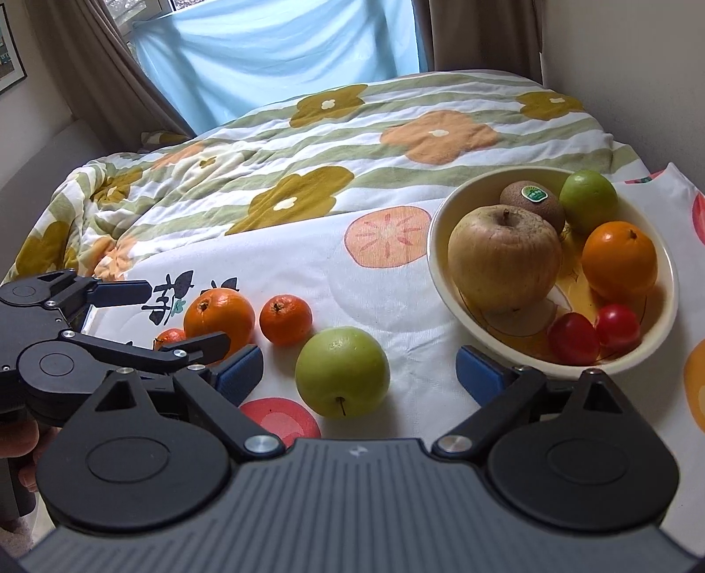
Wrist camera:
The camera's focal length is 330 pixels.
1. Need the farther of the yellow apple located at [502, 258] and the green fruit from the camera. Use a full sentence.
Comparing how far the yellow apple located at [502, 258] and the green fruit are from the camera, the farther is the green fruit.
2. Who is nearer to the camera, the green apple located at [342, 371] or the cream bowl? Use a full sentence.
Comparing the green apple located at [342, 371] and the cream bowl, the smaller distance from the camera belongs to the green apple.
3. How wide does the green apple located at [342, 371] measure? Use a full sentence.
A grasp on the green apple located at [342, 371] requires a jaw opening of about 5.4 cm.
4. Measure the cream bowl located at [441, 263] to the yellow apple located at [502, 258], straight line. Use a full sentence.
Measured in 3D, the distance from the cream bowl to the yellow apple located at [502, 258] is 5.4 cm.
